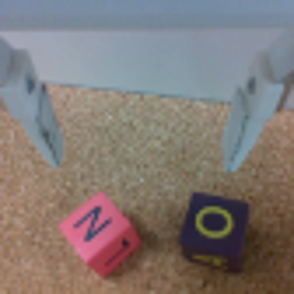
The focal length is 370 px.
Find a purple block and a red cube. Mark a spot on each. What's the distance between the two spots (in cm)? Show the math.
Purple block: pixel (215, 232), depth ≈ 21.2 cm
Red cube: pixel (103, 236), depth ≈ 22.2 cm
Gap across the image ≈ 6.6 cm
Depth gap = 22.2 - 21.2 = 1.0 cm
Total distance = sqrt(gap across the image^2 + depth gap^2) = sqrt(6.6^2 + 1.0^2) = 6.7 cm
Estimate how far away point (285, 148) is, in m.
0.27
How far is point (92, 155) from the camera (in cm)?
30.0
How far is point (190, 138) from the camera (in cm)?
29.2
